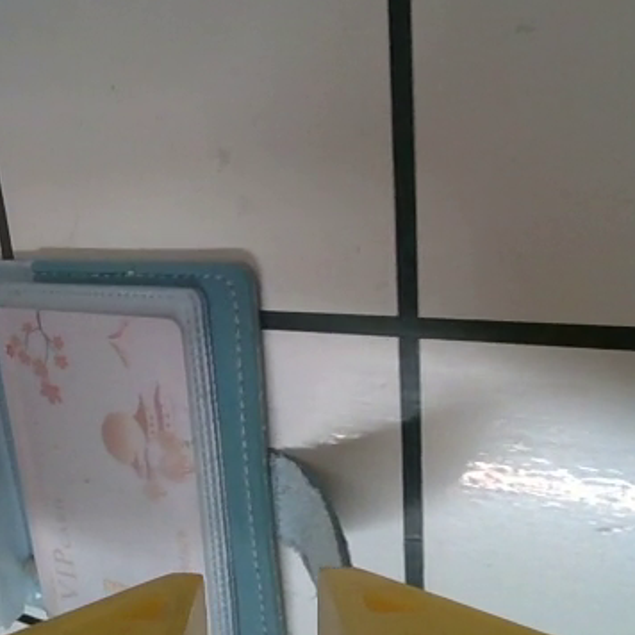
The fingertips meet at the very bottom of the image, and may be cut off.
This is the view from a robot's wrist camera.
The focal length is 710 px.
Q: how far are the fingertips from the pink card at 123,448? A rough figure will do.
7 cm

